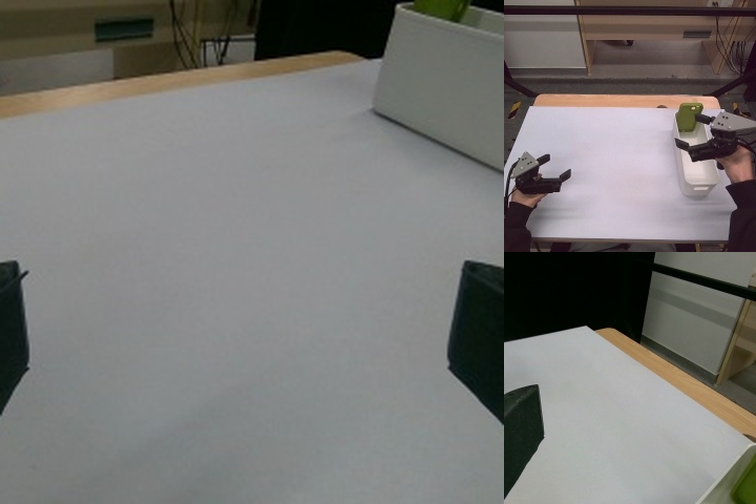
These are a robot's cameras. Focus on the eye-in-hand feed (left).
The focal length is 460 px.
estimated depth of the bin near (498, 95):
38.3cm.
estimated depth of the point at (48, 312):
20.6cm.
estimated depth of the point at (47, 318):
20.2cm.
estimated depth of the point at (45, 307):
20.7cm.
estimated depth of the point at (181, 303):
22.6cm.
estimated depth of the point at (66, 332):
19.8cm.
